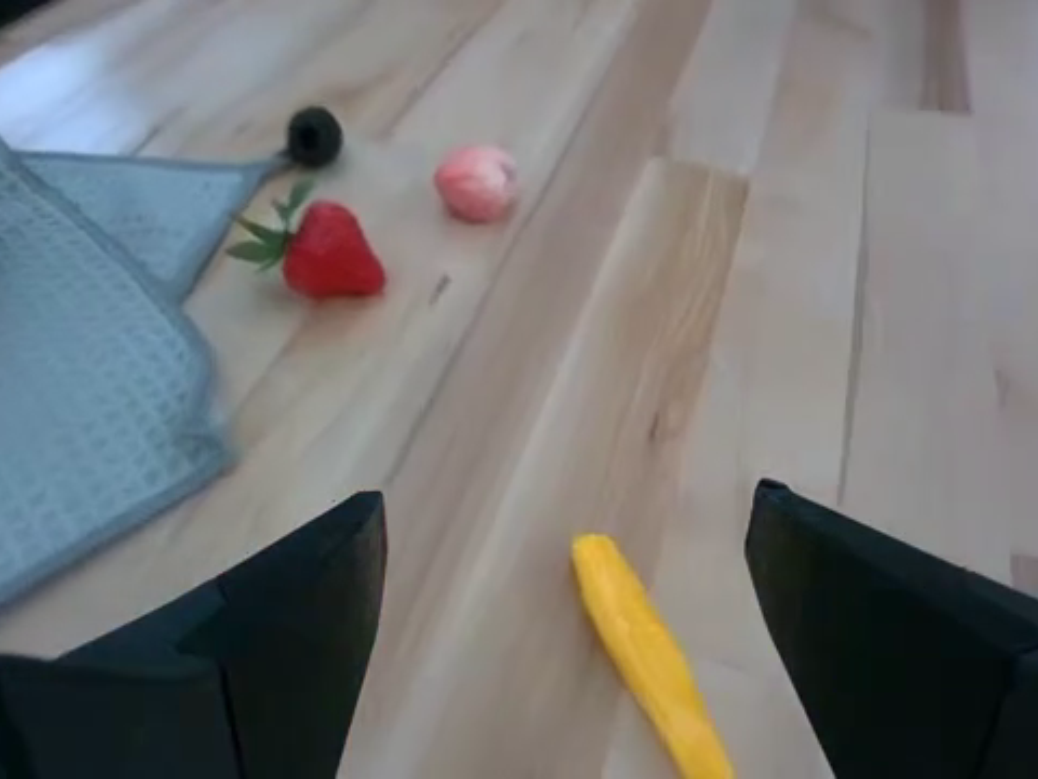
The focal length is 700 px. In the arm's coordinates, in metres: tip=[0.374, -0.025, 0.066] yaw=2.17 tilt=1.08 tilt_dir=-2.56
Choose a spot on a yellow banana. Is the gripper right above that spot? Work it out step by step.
Yellow banana: at (649, 656)
Spot straight below the gripper: (530, 691)
Error right in the picture: about 0.027 m
Error up in the picture: about 0.004 m
Picture right, in the arm's axes = (cos(yaw), sin(yaw)) = (cos(2.17), sin(2.17)) = (-0.564, 0.826)
Picture up, in the arm's axes = (-sin(yaw), cos(yaw)) = (-0.826, -0.564)
Move = error right * picture right + error up * picture up = 0.027 * (-0.564, 0.826) + 0.004 * (-0.826, -0.564) = (-0.019, 0.020) m
Target = tip + move = (0.374, -0.025) + (-0.019, 0.020) = (0.355, -0.005) m
Length of the move = sqrt((-0.019)^2 + 0.020^2) = 0.028 m
Lined up (within 0.02 m)? 0.028 >= 0.02, so no
